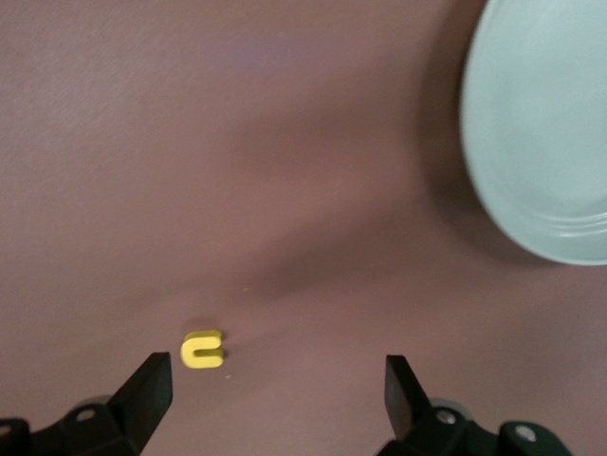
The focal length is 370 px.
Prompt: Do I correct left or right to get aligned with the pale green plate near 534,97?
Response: The pale green plate near 534,97? right.

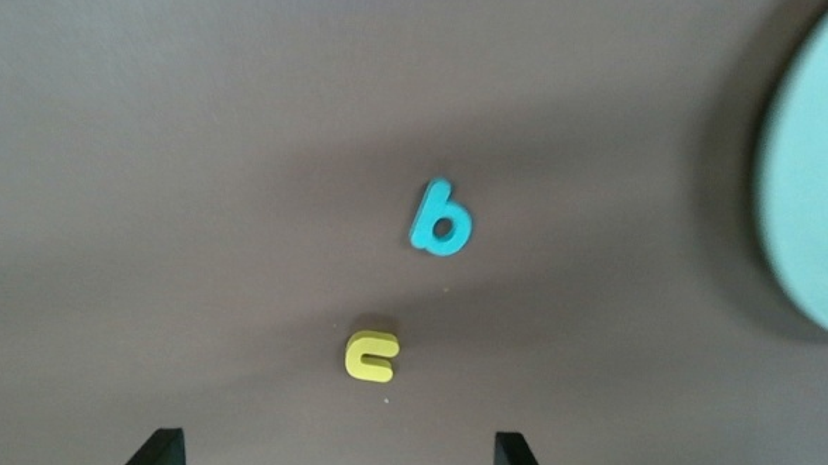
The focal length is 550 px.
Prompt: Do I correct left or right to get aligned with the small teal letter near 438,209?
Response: The small teal letter near 438,209? right.

